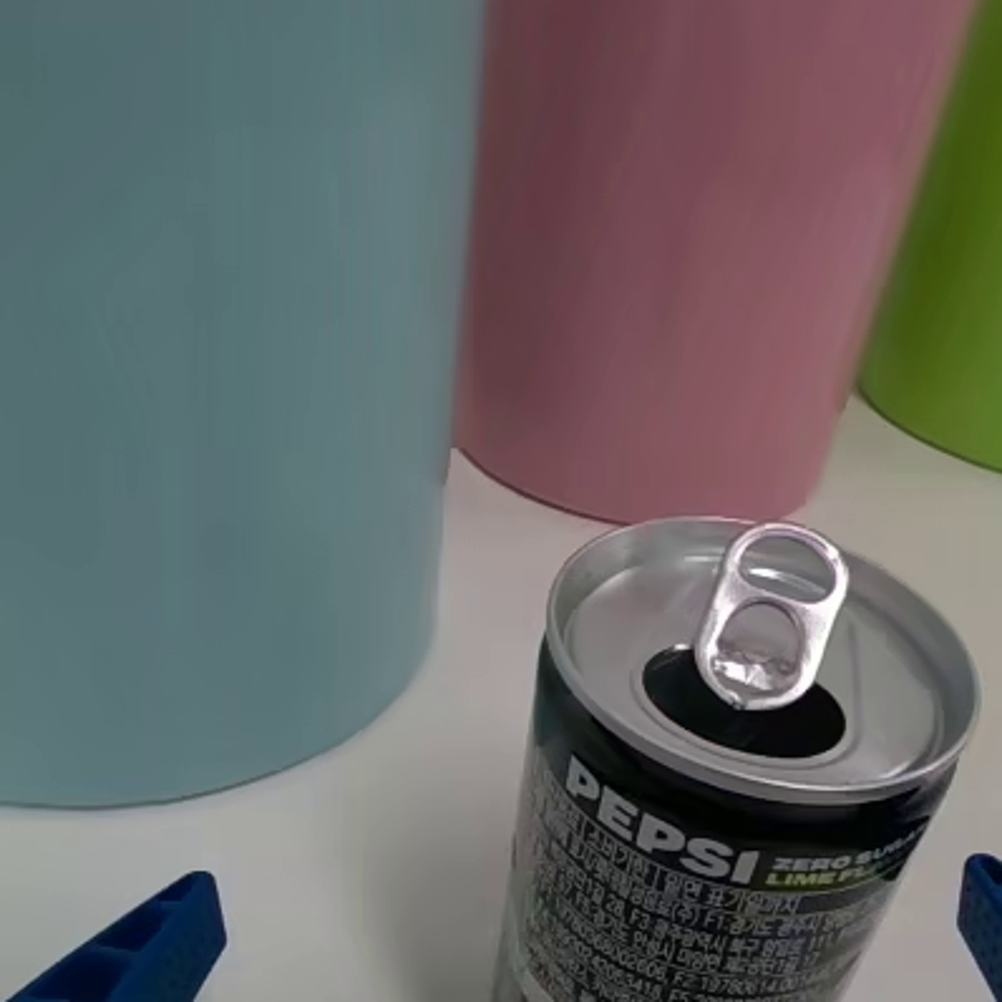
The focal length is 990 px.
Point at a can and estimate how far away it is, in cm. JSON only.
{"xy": [718, 779], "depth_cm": 10.1}
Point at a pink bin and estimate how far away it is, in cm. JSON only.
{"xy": [711, 101], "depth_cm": 25.8}
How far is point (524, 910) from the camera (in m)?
0.134
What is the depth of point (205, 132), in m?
0.142
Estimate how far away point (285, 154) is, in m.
0.151
